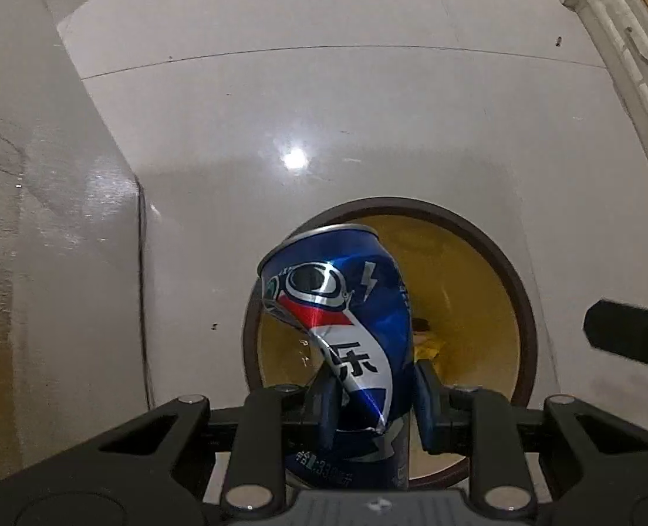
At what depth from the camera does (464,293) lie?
432mm

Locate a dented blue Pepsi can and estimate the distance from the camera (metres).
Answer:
[341, 309], 0.145 metres

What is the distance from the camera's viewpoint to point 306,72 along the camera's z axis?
0.70m

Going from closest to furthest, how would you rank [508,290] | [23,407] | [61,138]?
1. [23,407]
2. [61,138]
3. [508,290]

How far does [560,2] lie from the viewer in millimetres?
861

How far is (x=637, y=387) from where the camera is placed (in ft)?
2.01

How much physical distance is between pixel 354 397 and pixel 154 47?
774 mm

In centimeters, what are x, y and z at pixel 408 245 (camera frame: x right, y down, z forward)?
(8.3, -1.7, 42.6)

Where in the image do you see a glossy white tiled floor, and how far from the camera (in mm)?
(350, 104), 692 mm

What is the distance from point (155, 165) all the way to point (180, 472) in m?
0.63

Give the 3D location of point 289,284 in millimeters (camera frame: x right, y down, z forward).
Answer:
(-12, 7, 151)

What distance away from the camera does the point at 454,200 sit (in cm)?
66.5

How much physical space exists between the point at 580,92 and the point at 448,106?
1.131 ft

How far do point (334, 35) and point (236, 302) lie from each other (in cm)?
50.7

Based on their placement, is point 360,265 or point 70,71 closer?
point 360,265

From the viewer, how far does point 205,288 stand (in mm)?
590

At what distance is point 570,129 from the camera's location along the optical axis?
0.74m

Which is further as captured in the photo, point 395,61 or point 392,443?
point 395,61

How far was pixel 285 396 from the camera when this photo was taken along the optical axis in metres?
0.11

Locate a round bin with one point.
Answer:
(520, 309)
